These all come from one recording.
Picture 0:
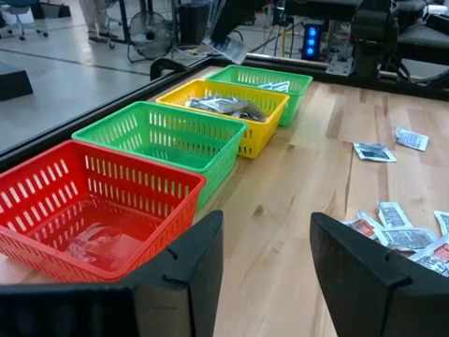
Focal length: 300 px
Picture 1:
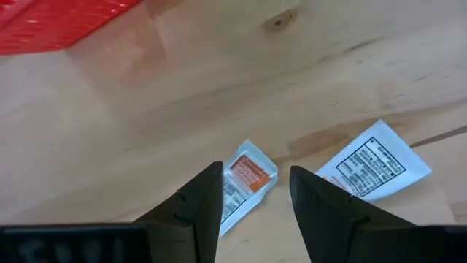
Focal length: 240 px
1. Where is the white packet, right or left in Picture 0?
right
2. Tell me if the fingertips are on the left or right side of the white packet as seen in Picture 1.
left
